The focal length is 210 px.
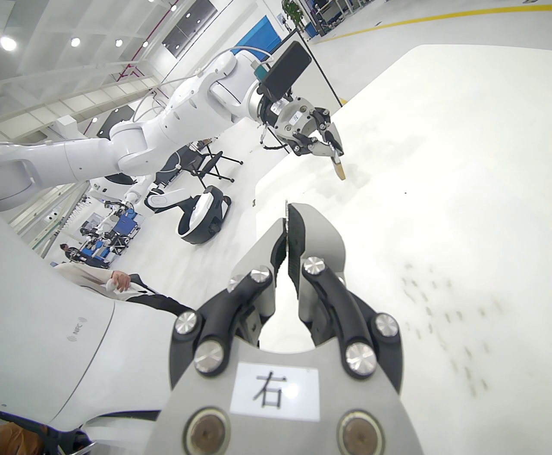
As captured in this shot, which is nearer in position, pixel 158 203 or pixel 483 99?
pixel 483 99

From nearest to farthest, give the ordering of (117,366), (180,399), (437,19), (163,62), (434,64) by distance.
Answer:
(180,399) < (117,366) < (434,64) < (437,19) < (163,62)

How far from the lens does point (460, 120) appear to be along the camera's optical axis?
0.929 ft

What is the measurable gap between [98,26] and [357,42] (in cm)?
489.3

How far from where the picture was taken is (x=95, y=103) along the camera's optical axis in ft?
15.286

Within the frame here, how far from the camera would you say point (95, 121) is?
5030 millimetres

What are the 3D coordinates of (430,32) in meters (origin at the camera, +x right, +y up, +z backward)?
(1.650, 2.015, -2.029)

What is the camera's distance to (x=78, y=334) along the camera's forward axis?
0.981ft

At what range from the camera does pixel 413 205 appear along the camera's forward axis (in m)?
0.262

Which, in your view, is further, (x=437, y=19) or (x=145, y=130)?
(x=437, y=19)

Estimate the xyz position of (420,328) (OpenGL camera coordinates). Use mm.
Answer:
(133, -99, -186)

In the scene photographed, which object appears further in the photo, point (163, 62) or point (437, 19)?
point (163, 62)

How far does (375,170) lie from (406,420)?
1.167ft

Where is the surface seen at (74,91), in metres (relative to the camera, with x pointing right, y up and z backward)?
(-4.639, 2.972, -4.389)

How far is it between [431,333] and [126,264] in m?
5.397

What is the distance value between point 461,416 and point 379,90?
593 millimetres

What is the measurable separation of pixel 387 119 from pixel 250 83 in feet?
0.891

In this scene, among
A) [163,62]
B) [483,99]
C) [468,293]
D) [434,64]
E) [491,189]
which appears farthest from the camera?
[163,62]

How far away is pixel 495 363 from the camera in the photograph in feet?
0.453

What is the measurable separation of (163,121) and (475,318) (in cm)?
55.6

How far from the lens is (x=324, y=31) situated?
464.6cm

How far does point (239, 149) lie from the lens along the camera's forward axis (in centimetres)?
414.7

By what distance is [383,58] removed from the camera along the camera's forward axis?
7.746 ft
